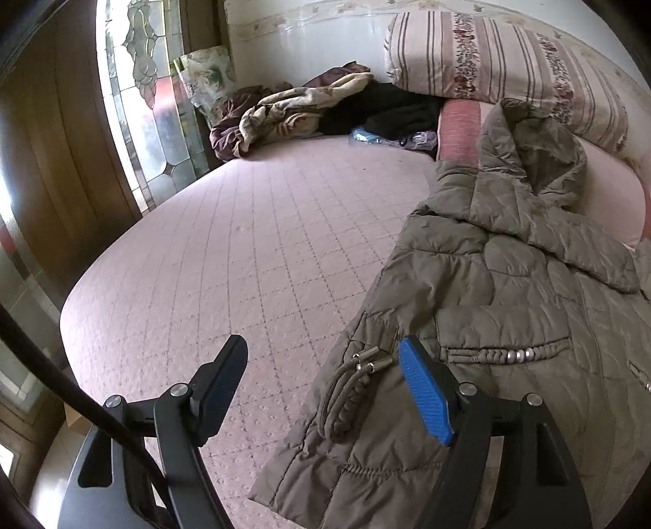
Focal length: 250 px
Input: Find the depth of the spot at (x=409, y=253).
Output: About 9.2 inches.
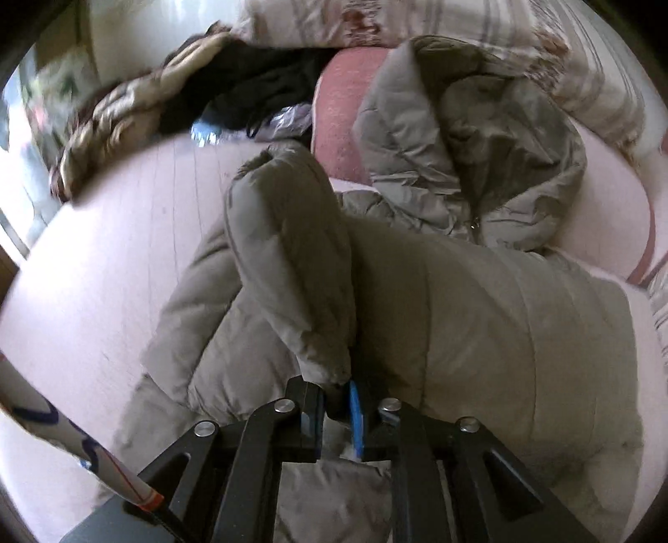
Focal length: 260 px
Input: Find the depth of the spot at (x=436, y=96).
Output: About 8.1 inches.
